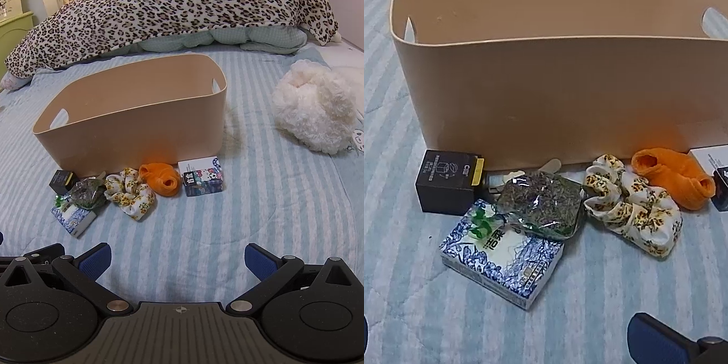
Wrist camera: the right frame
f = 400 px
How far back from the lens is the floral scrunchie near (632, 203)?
approximately 9.8 in

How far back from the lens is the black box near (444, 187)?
approximately 9.3 in

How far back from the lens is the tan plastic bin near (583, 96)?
approximately 9.2 in

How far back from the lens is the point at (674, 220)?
approximately 9.5 in

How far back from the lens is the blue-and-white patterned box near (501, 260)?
approximately 8.6 in

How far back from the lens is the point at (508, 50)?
approximately 8.0 in

